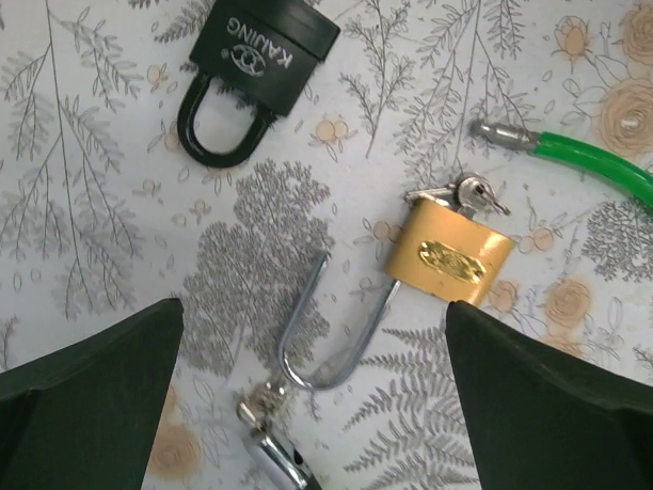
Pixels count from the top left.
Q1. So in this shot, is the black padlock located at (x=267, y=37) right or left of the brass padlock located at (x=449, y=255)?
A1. left

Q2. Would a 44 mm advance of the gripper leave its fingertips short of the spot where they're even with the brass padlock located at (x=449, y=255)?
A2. yes

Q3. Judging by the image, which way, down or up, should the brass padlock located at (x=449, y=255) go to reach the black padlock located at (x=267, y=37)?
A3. up

